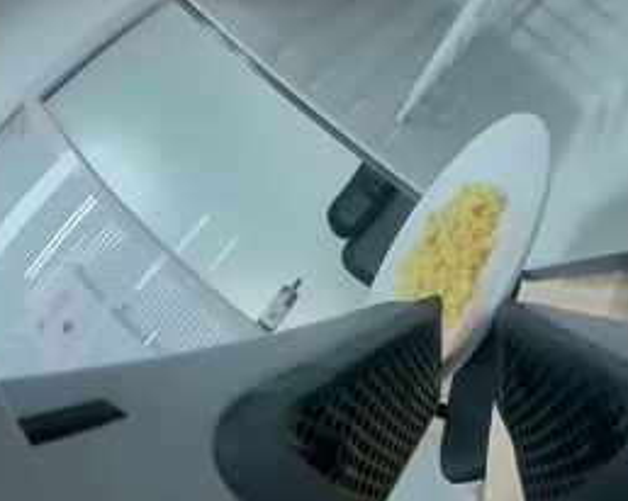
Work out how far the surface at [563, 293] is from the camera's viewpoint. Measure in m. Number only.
0.319
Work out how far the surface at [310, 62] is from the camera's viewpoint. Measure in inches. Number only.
11.9
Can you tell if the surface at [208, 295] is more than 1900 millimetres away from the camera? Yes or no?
No
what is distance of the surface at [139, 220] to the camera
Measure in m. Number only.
1.466
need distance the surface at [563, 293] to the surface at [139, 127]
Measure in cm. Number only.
163.3
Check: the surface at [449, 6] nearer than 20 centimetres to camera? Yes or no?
No
